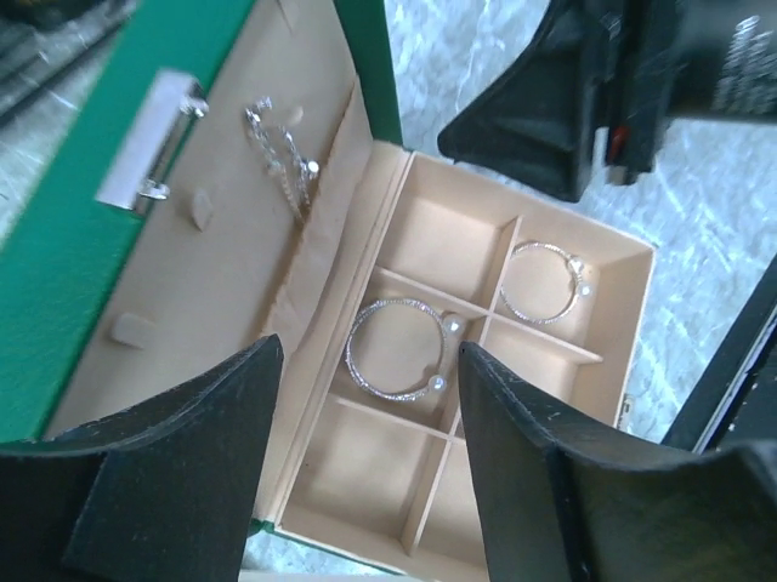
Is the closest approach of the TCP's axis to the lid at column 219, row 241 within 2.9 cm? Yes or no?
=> no
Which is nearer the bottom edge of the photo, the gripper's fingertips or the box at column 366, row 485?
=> the box at column 366, row 485
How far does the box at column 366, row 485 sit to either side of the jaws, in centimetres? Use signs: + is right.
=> -0.7
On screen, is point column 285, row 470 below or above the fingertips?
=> below
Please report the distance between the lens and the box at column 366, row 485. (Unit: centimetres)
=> 30.0
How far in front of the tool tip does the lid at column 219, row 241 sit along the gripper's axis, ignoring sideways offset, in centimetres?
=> 3.3
